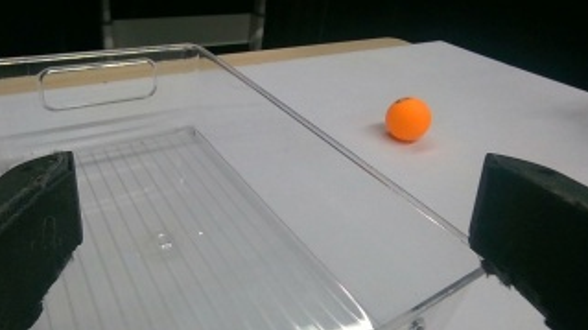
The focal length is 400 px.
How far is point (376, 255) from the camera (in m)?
0.207
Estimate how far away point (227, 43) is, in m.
2.070
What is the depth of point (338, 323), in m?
0.207
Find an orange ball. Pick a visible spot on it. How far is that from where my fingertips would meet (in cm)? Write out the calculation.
Where the fingertips would meet: at (273, 166), depth ≈ 11.4 cm
Orange ball: at (410, 117), depth ≈ 36.8 cm
Forward = object depth - fingertip depth = 36.8 - 11.4 = 25.4 cm
Right of the fingertips ≈ 14.7 cm
Down from the fingertips ≈ -2.9 cm
Total distance = √(forward² + right² + down²) = √(25.4² + 14.7² + (-2.9)²) = 29.5 cm
